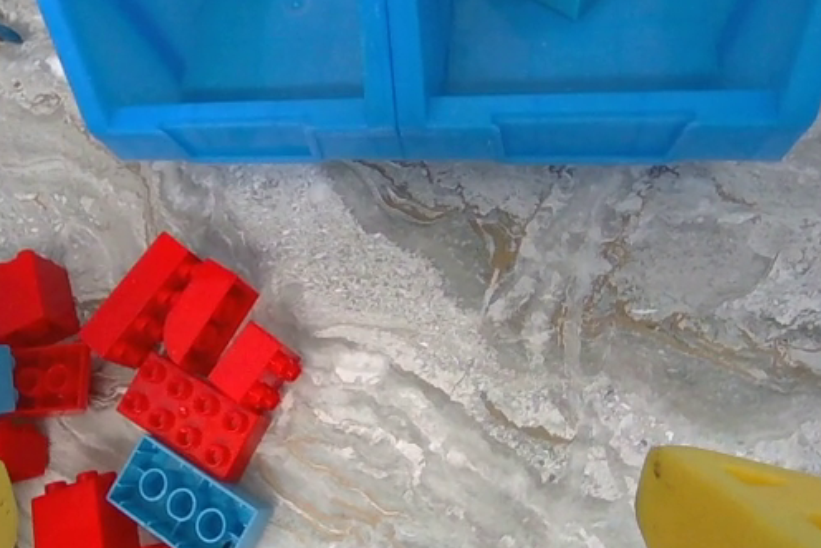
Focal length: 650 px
To centre the red lego @ <186, 413> in the photo, should the camera be panned right or left?
Options: left | right
left
With y measured downward from the top of the image, whose center has the higher y number, the red lego @ <186, 413> or the small red plastic brick @ <81, 535>?
Options: the small red plastic brick | the red lego
the small red plastic brick
